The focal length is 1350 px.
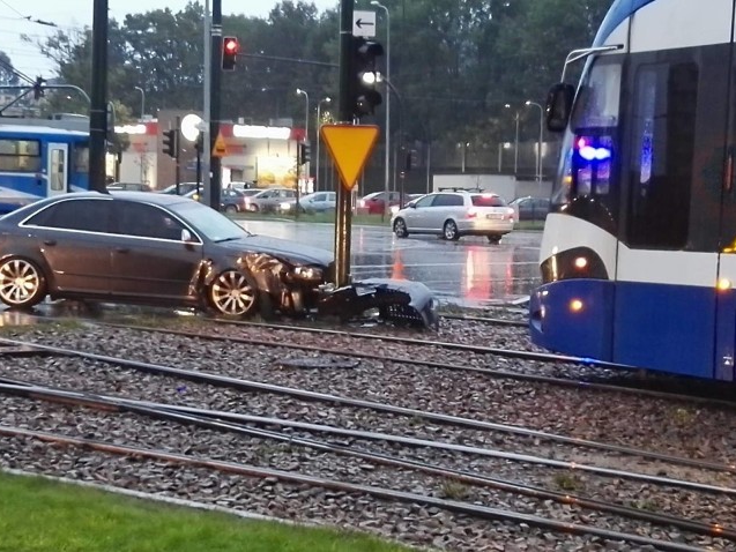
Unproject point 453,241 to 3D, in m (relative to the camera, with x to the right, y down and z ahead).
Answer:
(2.68, -1.07, 42.32)

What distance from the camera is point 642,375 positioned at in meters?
13.2

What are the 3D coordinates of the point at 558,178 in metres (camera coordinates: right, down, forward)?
(1.72, -0.88, 12.17)

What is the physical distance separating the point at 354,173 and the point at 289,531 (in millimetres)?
10025

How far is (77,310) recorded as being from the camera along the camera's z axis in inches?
698

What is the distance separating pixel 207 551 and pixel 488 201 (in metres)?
37.1

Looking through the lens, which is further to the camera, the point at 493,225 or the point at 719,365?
the point at 493,225

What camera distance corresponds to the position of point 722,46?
425 inches

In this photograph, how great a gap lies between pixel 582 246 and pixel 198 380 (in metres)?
3.62

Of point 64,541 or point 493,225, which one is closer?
point 64,541

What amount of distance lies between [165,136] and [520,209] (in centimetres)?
3233

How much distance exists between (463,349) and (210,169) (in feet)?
60.6

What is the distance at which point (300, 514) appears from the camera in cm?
777

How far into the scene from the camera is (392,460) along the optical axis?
30.0ft

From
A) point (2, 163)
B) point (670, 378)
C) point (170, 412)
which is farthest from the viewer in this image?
point (2, 163)

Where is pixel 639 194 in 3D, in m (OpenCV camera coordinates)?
(2.28, -0.69, 11.33)

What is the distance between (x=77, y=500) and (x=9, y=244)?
1074 cm

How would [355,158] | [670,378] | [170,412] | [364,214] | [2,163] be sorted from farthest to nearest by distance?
[364,214] > [2,163] > [355,158] > [670,378] > [170,412]

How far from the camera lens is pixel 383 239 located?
4206 cm

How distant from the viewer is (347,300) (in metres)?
16.6

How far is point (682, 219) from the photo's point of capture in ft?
36.1

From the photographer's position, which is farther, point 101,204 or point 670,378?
point 101,204

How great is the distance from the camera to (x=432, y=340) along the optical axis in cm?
1547
